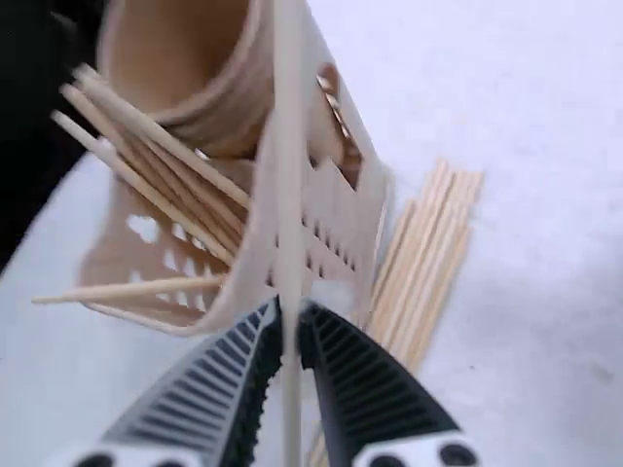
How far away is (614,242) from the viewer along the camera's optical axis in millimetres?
265

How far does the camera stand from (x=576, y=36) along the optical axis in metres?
0.300

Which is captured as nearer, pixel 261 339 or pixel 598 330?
pixel 261 339

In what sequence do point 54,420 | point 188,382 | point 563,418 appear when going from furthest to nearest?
point 54,420 → point 563,418 → point 188,382

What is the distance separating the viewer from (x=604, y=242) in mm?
267

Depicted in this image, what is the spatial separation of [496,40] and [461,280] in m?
0.173

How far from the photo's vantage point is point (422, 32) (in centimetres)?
33.0

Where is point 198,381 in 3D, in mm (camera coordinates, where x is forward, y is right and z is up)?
(101, -23, -35)

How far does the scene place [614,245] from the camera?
265mm

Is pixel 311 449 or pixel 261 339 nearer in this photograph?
pixel 261 339

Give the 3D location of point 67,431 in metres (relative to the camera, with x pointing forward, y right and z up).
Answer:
(0.342, -0.180, -0.157)

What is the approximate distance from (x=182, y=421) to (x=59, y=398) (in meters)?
0.325

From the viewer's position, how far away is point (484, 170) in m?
0.296

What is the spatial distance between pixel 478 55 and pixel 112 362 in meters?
0.355

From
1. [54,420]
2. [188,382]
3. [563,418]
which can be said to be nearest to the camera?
[188,382]

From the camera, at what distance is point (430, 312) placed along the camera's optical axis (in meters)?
0.284

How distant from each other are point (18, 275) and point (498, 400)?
1.286 feet

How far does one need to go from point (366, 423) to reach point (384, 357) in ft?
0.076

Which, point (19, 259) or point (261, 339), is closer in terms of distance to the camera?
point (261, 339)

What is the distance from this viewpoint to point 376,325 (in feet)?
0.947

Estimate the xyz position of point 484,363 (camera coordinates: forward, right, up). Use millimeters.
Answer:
(270, 111, -82)

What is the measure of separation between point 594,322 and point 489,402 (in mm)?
77

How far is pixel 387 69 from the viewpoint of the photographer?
1.087 ft
